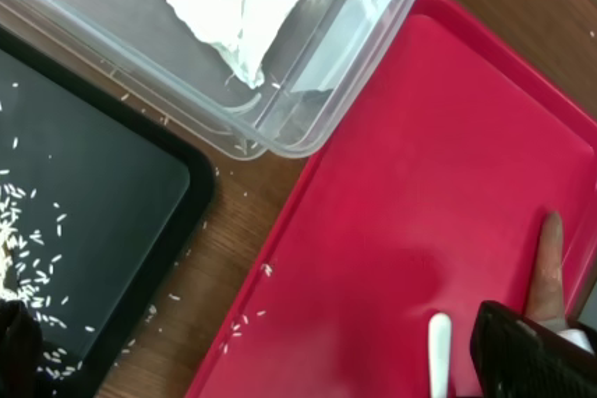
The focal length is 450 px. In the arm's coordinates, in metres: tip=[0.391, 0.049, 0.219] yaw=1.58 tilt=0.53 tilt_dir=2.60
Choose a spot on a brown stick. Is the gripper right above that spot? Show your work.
Brown stick: at (546, 267)
Going straight down, the gripper lands at: (157, 208)
Offset right in the picture ≈ 0.338 m
Offset up in the picture ≈ -0.059 m
Picture right, in the arm's axes = (cos(yaw), sin(yaw)) = (cos(1.58), sin(1.58)) = (-0.009, 1.000)
Picture up, in the arm's axes = (-sin(yaw), cos(yaw)) = (-1.000, -0.009)
Move = offset right · picture right + offset up · picture up = 0.338 · (-0.009, 1.000) + (-0.059) · (-1.000, -0.009) = (0.056, 0.339) m
Goal = tip + move = (0.391, 0.049) + (0.056, 0.339) = (0.447, 0.388) m
Length of the move = √(0.056² + 0.339²) = 0.344 m
Lined up (within 0.02 m)? 0.344 ≥ 0.02, so no
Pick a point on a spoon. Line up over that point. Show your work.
Spoon: at (440, 345)
Going straight down, the gripper lands at: (157, 208)
Offset right in the picture ≈ 0.235 m
Offset up in the picture ≈ -0.121 m
Picture right, in the arm's axes = (cos(yaw), sin(yaw)) = (cos(1.58), sin(1.58)) = (-0.009, 1.000)
Picture up, in the arm's axes = (-sin(yaw), cos(yaw)) = (-1.000, -0.009)
Move = offset right · picture right + offset up · picture up = 0.235 · (-0.009, 1.000) + (-0.121) · (-1.000, -0.009) = (0.119, 0.236) m
Goal = tip + move = (0.391, 0.049) + (0.119, 0.236) = (0.510, 0.285) m
Length of the move = √(0.119² + 0.236²) = 0.264 m
Lined up before the move (within 0.02 m)? 0.264 ≥ 0.02, so no
